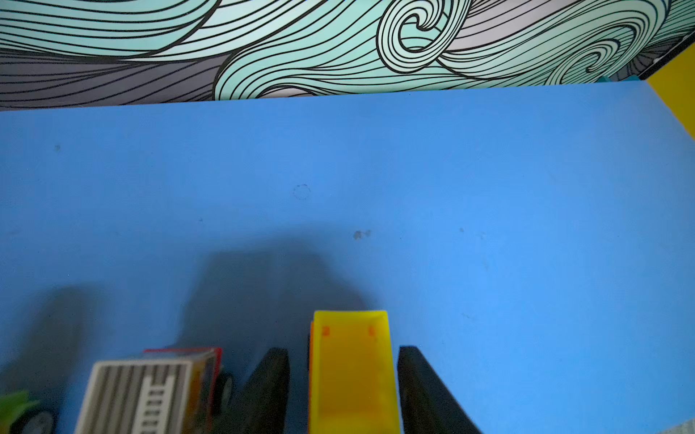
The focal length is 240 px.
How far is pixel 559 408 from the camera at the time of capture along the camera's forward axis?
0.357 feet

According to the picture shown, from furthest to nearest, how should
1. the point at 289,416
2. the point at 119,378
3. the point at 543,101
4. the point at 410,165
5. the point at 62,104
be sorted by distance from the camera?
the point at 62,104 → the point at 543,101 → the point at 410,165 → the point at 289,416 → the point at 119,378

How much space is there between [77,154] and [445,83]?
0.435 m

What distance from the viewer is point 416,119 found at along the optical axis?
16.1cm

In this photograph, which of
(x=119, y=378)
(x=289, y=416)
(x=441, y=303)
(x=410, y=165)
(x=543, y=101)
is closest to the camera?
(x=119, y=378)

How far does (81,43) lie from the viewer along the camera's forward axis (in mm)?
251

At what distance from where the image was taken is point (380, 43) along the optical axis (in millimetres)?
316

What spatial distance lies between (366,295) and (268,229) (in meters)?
0.058

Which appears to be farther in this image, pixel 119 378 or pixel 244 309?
pixel 244 309

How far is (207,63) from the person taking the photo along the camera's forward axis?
29.1 centimetres

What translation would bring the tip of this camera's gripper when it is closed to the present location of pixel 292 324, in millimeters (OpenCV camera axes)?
(-23, -7, 14)

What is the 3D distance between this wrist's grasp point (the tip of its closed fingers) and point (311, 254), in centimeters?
4.7

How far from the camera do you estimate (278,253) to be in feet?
0.394

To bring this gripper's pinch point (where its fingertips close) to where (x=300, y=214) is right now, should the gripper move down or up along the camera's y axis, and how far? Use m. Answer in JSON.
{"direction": "up", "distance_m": 0.054}

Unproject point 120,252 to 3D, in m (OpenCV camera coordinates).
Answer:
(-0.103, 0.013, 0.113)

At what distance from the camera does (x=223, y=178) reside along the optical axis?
13.2 cm

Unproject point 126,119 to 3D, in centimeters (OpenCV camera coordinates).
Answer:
(-12.3, -5.4, 13.8)

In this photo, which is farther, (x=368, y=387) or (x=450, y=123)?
(x=450, y=123)

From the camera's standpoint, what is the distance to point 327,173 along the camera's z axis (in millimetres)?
139

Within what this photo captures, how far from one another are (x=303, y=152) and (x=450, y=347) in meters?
0.121

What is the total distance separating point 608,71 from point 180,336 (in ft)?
2.290

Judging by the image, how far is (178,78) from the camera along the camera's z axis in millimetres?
298

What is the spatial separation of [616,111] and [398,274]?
0.217 metres

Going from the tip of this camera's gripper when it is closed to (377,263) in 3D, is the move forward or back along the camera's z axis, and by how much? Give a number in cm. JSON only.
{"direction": "forward", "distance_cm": 2.8}

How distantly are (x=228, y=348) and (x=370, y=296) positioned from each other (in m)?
0.066

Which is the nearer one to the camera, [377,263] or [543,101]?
[377,263]

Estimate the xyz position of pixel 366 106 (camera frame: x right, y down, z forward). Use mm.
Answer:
(15, -71, 161)
